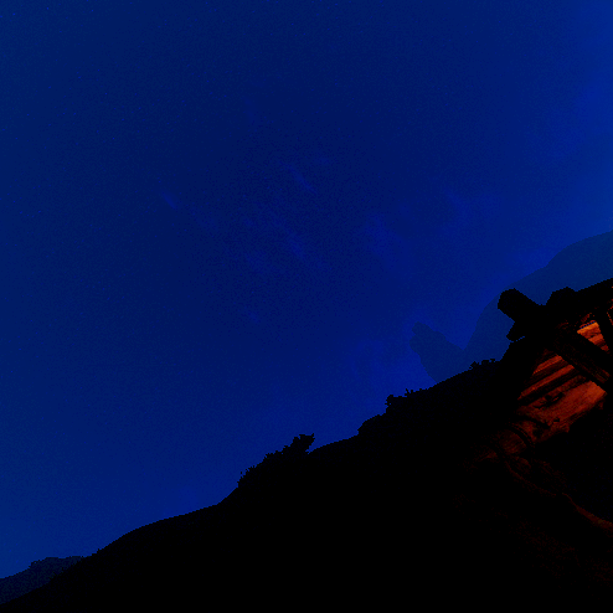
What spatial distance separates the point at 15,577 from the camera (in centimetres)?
2766

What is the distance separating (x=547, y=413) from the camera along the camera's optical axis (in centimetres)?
564

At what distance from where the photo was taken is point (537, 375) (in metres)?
5.49

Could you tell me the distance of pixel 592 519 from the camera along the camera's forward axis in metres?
3.92

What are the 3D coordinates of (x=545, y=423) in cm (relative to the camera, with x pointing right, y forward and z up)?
(341, 543, -167)

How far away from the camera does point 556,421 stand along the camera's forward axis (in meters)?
5.55

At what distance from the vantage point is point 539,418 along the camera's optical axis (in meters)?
5.56

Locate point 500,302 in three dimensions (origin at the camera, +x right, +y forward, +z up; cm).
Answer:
(220, 434, 5)

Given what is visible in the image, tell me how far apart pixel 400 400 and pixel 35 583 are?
28664 millimetres

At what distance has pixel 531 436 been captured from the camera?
5.47 metres

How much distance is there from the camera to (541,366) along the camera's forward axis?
5496mm

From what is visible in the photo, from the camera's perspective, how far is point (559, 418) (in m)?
5.56

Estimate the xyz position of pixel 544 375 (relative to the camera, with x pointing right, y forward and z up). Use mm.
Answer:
(3532, 5655, -1023)

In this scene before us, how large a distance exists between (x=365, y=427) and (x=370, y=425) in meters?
0.15
